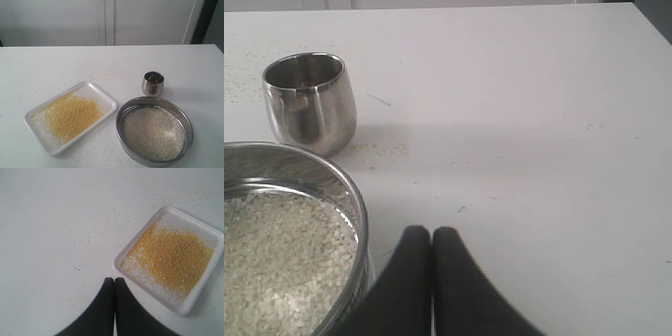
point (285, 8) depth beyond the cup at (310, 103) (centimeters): 62
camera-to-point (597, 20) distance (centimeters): 62
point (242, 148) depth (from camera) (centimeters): 31
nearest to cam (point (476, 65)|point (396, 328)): point (396, 328)
